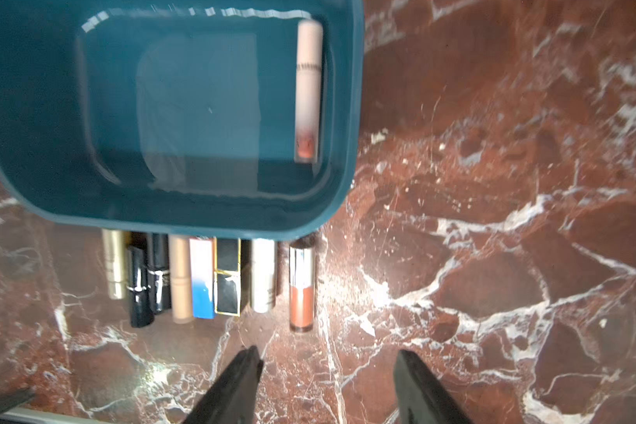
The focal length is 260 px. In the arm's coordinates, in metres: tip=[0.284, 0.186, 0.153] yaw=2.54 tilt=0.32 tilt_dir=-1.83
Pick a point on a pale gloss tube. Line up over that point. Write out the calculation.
Pale gloss tube: at (308, 29)
Going straight down, the gripper lands at: (345, 243)
Gap right in the picture ~ -0.026 m
Gap up in the picture ~ 0.153 m
Picture right, in the arm's axes = (cos(yaw), sin(yaw)) = (cos(2.54), sin(2.54)) = (-0.824, 0.566)
Picture up, in the arm's axes = (-sin(yaw), cos(yaw)) = (-0.566, -0.824)
Move = gap right * picture right + gap up * picture up = -0.026 * (-0.824, 0.566) + 0.153 * (-0.566, -0.824) = (-0.065, -0.141) m
Target = tip + move = (0.284, 0.186) + (-0.065, -0.141) = (0.219, 0.045) m
Distance to move = sqrt((-0.065)**2 + (-0.141)**2) = 0.155 m
Lined up before the move (within 0.02 m)? 0.155 >= 0.02, so no
